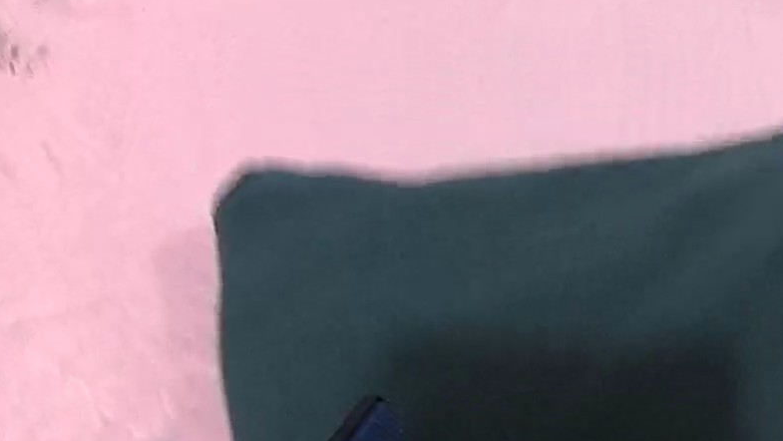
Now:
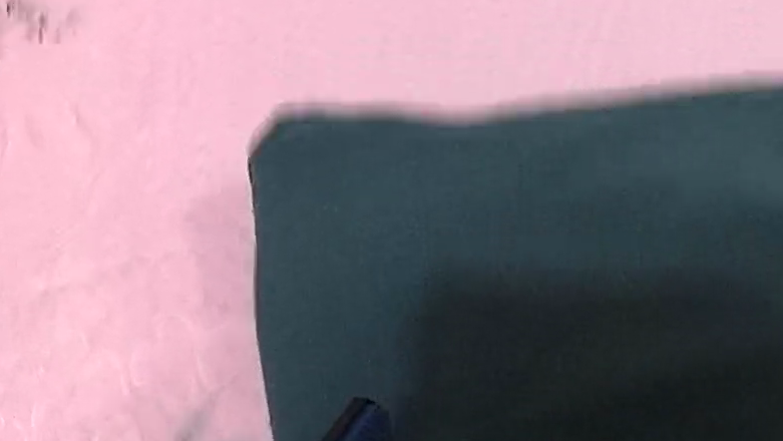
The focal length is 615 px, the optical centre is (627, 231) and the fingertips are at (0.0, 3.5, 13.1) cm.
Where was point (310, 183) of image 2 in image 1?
[272, 235]
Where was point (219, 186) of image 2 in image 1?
[184, 231]
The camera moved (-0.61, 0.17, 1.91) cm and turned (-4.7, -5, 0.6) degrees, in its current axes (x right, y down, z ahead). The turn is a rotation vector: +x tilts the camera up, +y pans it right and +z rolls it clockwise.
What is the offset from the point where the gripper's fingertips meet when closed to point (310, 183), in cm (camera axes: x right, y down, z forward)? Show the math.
In image 1: (272, 235)
Lens distortion: too large to triangulate
Estimated depth ~ 16.1 cm
Right of the camera ~ -9.2 cm
Down from the camera ~ -1.4 cm
From the fingertips = (right, down, depth) - fingertips = (-9.2, -1.4, 16.1) - (0.0, 3.5, 13.1) = (-9.2, -4.9, 3.0) cm
If I closed now, would that point be between the fingertips? no
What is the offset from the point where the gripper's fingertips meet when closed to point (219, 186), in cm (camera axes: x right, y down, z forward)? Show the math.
In image 1: (184, 231)
Lens distortion: too large to triangulate
Estimated depth ~ 19.2 cm
Right of the camera ~ -15.2 cm
Down from the camera ~ -1.7 cm
From the fingertips = (right, down, depth) - fingertips = (-15.2, -1.7, 19.2) - (0.0, 3.5, 13.1) = (-15.2, -5.2, 6.1) cm
If I closed now, would that point be between the fingertips? no
